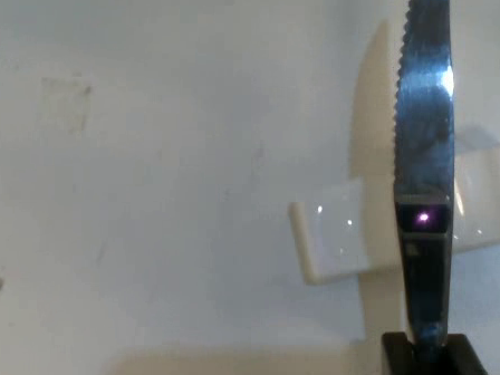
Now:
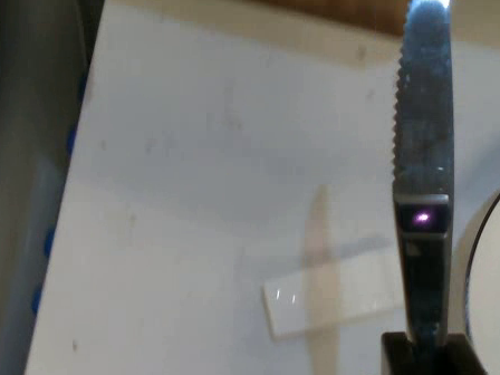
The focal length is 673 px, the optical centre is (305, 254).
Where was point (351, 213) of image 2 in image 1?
hidden
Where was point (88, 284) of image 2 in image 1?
[19, 190]
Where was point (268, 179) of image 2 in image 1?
[299, 32]
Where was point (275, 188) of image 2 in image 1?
[310, 47]
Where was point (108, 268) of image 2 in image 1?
[50, 167]
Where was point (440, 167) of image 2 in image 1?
moved
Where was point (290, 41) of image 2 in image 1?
out of view
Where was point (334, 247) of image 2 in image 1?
hidden
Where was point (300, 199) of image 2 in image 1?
[350, 65]
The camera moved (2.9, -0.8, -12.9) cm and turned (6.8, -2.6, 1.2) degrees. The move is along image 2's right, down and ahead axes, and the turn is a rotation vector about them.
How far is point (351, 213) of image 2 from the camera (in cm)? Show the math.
In image 1: hidden, so can't triangulate
Estimated depth ≈ 37.2 cm
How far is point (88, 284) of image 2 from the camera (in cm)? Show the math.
In image 1: (19, 190)
Lens distortion: small
Without the rotation = (19, 190) rotated by (-6.8, 2.6, -1.2) degrees = (55, 276)
Shift in x = 55 - 88 = -33 px
Pixels from centre = 55 - 305 = -250 px
Depth = (focal length * move right - pixels from centre * move ahead) / shift = (673 * 2.9 - (-250) * (-12.9)) / (-33) = (1951.7 - 3225) / (-33) = -1273.3 / (-33) = 38.6 cm
